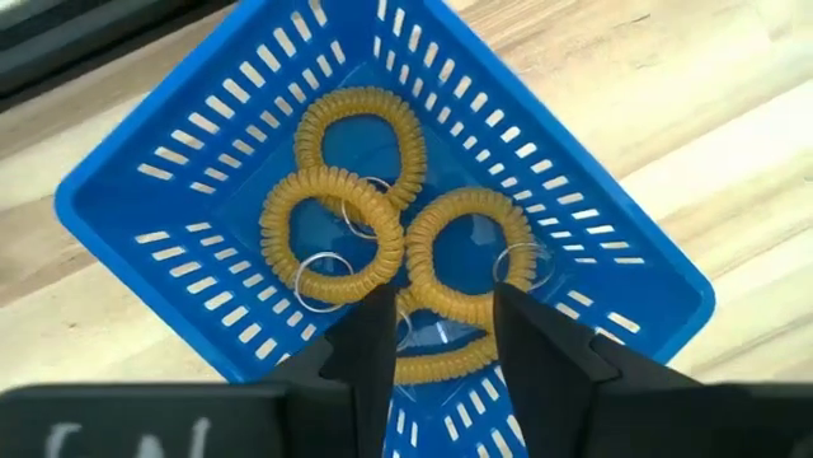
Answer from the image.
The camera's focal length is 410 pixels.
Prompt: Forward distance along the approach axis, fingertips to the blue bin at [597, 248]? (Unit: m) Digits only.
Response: 0.033

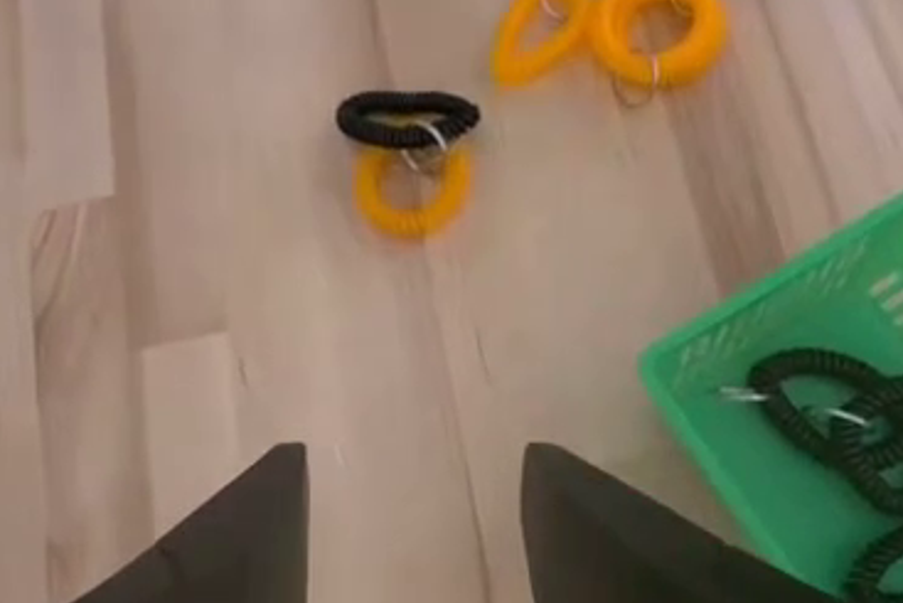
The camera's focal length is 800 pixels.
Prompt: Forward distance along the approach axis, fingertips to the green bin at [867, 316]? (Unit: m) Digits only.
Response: 0.190

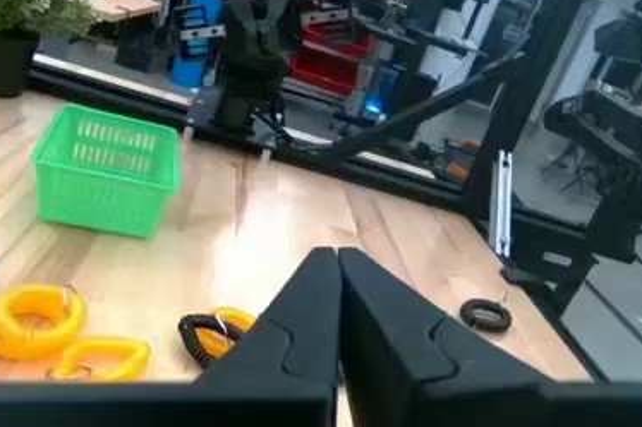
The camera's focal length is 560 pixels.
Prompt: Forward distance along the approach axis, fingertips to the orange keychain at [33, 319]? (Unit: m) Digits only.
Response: 0.190

